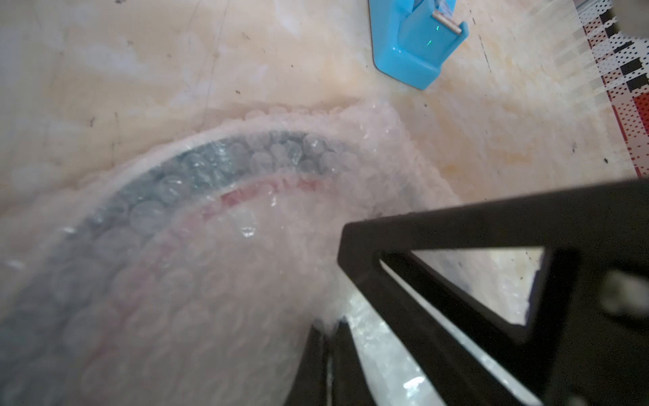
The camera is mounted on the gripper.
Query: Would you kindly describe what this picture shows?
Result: A round, plate-like item with dark and reddish bands lies under clear bubble wrap on a pale, worn surface, with a blue plastic object beyond it, a red, black and white patterned item at the upper right, and black gripper parts in the foreground.
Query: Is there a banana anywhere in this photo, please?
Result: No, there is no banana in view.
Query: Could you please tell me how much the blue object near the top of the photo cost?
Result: I'm sorry, but the photo doesn't show what the blue object cost, so I can't tell.
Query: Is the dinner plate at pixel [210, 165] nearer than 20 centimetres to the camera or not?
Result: Yes.
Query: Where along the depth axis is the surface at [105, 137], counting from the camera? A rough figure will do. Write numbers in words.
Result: Nine centimetres.
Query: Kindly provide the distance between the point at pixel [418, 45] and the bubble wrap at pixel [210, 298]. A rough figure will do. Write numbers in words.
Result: Eighteen centimetres.
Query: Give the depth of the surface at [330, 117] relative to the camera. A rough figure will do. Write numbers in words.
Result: Twelve centimetres.
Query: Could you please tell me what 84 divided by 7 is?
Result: It is 12.
